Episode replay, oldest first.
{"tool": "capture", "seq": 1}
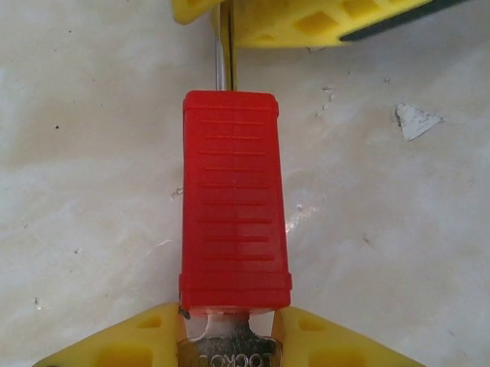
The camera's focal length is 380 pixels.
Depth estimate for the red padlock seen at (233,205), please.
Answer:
3.0in.
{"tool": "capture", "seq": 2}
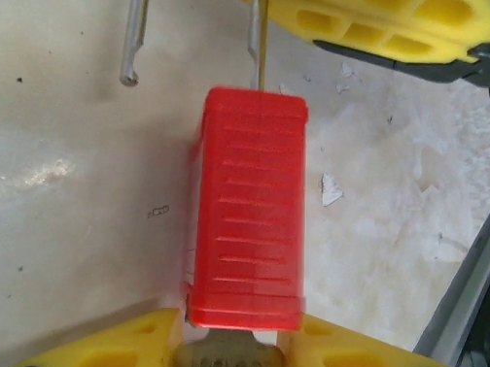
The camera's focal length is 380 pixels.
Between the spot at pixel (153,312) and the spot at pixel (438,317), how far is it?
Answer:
7.9in.
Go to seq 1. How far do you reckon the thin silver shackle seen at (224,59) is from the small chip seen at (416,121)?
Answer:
2.7in.
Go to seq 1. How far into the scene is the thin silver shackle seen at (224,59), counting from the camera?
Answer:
4.2in.
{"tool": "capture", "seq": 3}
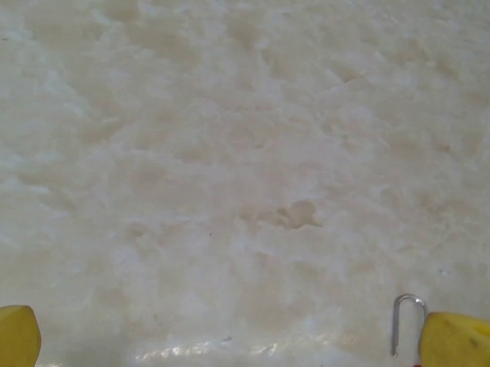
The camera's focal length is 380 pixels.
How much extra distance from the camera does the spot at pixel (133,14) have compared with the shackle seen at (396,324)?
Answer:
2.1in.
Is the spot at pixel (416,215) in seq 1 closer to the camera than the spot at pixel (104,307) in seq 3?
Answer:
Yep.
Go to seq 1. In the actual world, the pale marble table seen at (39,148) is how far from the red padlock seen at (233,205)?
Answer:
2.8in.
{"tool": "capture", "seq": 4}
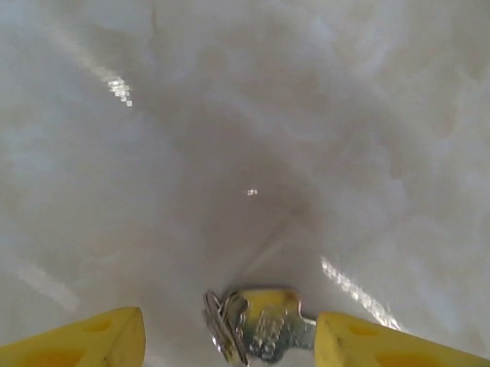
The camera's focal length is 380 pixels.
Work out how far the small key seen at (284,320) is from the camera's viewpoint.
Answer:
4.3in.
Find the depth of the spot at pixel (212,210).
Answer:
4.0in.
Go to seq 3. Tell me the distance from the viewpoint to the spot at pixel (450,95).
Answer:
19.6in.
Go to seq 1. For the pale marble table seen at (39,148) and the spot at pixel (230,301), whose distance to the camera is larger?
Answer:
The pale marble table seen at (39,148).
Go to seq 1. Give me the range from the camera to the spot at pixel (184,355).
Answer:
2.8in.
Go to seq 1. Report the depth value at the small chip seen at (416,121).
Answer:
5.1in.
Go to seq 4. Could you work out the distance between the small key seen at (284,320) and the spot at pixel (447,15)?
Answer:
3.7in.
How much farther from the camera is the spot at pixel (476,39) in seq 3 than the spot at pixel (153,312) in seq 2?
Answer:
19.0in.
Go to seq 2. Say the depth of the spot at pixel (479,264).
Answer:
11.5in.
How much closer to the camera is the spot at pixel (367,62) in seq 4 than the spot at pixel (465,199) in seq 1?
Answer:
0.9in.
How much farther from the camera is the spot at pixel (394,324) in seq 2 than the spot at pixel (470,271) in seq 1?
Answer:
2.7in.
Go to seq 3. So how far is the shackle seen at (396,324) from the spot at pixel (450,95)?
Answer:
12.2in.
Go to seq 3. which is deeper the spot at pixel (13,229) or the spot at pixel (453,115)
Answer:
The spot at pixel (453,115).
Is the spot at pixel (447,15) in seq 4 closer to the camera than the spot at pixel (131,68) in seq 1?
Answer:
Yep.
